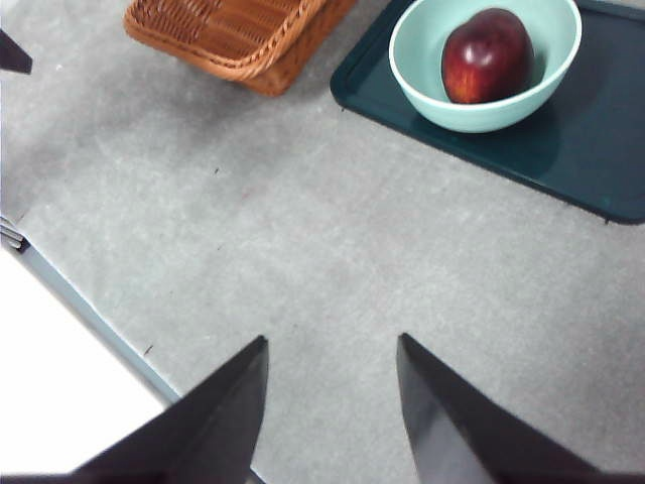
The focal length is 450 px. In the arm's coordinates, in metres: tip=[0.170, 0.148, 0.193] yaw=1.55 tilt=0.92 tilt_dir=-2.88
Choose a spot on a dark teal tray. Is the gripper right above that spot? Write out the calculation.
Dark teal tray: pixel (578, 150)
Where the gripper would land: (428, 427)
Gap right in the image ~ 0.116 m
Gap up in the image ~ 0.170 m
Image right, in the arm's axes = (cos(yaw), sin(yaw)) = (cos(1.55), sin(1.55)) = (0.021, 1.000)
Image up, in the arm's axes = (-sin(yaw), cos(yaw)) = (-1.000, 0.021)
Move = gap right * image right + gap up * image up = 0.116 * (0.021, 1.000) + 0.170 * (-1.000, 0.021) = (-0.168, 0.120) m
Target = tip + move = (0.170, 0.148) + (-0.168, 0.120) = (0.002, 0.268) m
Distance to move = sqrt((-0.168)**2 + 0.120**2) = 0.206 m
Lined up (within 0.02 m)? 0.206 >= 0.02, so no
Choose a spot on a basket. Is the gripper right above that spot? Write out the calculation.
Basket: pixel (265, 47)
Where the gripper would land: (428, 427)
Gap right in the image ~ -0.090 m
Gap up in the image ~ 0.266 m
Image right, in the arm's axes = (cos(yaw), sin(yaw)) = (cos(1.55), sin(1.55)) = (0.021, 1.000)
Image up, in the arm's axes = (-sin(yaw), cos(yaw)) = (-1.000, 0.021)
Move = gap right * image right + gap up * image up = -0.090 * (0.021, 1.000) + 0.266 * (-1.000, 0.021) = (-0.268, -0.084) m
Target = tip + move = (0.170, 0.148) + (-0.268, -0.084) = (-0.098, 0.064) m
Distance to move = sqrt((-0.268)**2 + (-0.084)**2) = 0.281 m
Lined up (within 0.02 m)? 0.281 >= 0.02, so no
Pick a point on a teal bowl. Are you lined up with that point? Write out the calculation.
Teal bowl: pixel (551, 22)
Where the gripper would land: (428, 427)
Gap right in the image ~ 0.112 m
Gap up in the image ~ 0.247 m
Image right, in the arm's axes = (cos(yaw), sin(yaw)) = (cos(1.55), sin(1.55)) = (0.021, 1.000)
Image up, in the arm's axes = (-sin(yaw), cos(yaw)) = (-1.000, 0.021)
Move = gap right * image right + gap up * image up = 0.112 * (0.021, 1.000) + 0.247 * (-1.000, 0.021) = (-0.245, 0.117) m
Target = tip + move = (0.170, 0.148) + (-0.245, 0.117) = (-0.075, 0.265) m
Distance to move = sqrt((-0.245)**2 + 0.117**2) = 0.272 m
Lined up (within 0.02 m)? 0.272 >= 0.02, so no
